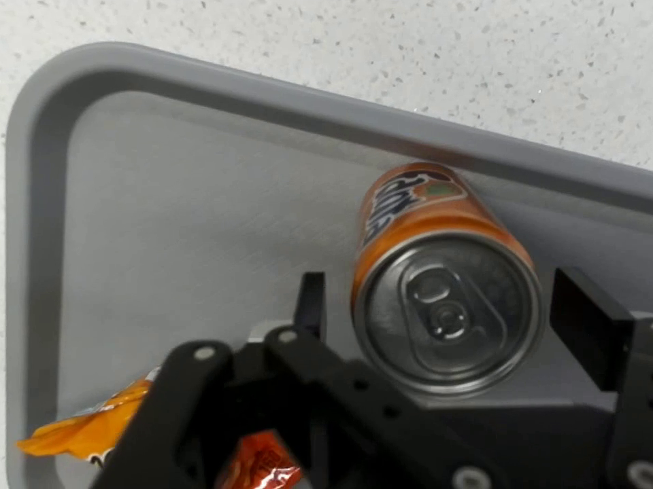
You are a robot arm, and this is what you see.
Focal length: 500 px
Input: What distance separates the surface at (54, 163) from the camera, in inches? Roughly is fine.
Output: 9in
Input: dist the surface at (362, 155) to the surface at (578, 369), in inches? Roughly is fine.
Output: 6in
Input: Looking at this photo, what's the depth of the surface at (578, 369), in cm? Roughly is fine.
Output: 26cm
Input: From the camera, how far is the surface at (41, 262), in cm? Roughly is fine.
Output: 25cm
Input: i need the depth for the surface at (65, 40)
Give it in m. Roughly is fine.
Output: 0.23m
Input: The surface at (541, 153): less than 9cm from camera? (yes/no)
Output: no
